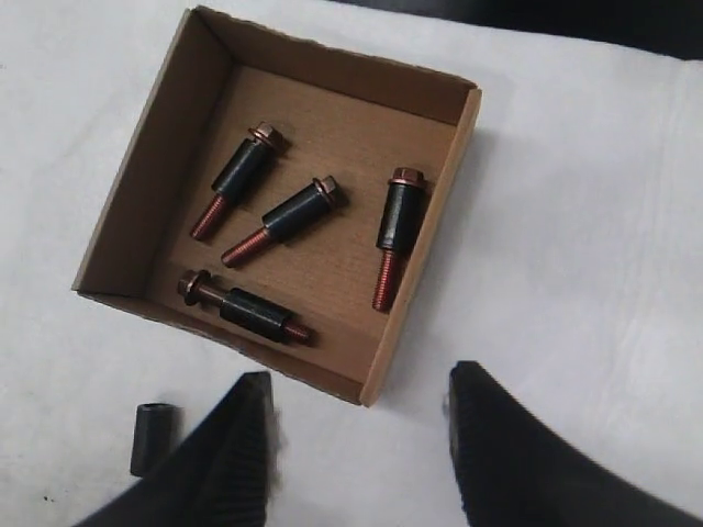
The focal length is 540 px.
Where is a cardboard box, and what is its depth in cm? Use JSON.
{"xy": [144, 187], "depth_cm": 27.2}
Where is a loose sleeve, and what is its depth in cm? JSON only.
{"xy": [155, 438], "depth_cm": 27.9}
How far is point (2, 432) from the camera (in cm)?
30.2
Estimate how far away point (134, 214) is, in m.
0.273
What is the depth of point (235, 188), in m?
0.291
